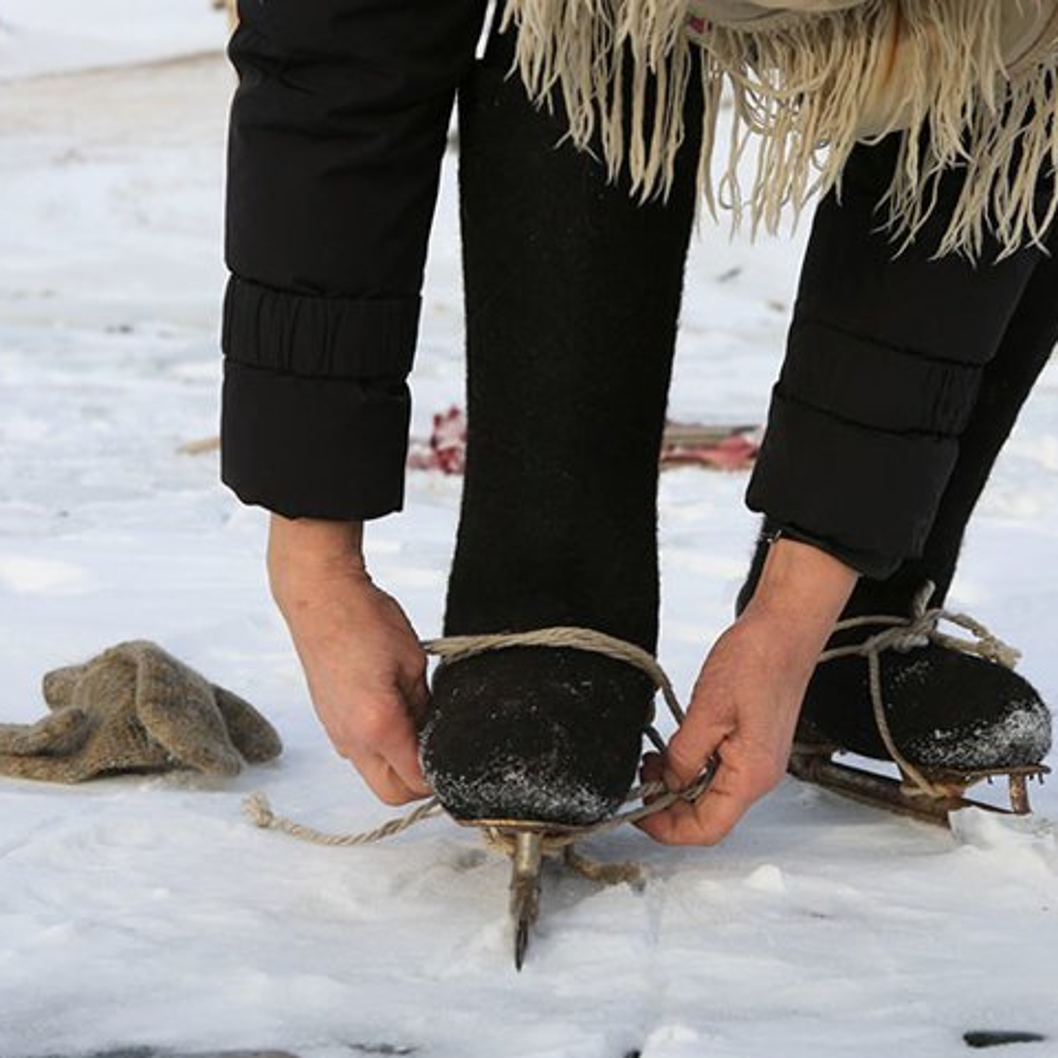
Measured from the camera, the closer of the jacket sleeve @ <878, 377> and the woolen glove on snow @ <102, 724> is the jacket sleeve.
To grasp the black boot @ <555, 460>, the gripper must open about 10 centimetres.
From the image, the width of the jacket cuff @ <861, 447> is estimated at 11 centimetres.
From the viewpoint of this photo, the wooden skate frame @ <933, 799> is 163 centimetres away.
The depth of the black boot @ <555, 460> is 151 centimetres.
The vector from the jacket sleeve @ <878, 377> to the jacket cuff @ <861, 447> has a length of 4 centimetres.
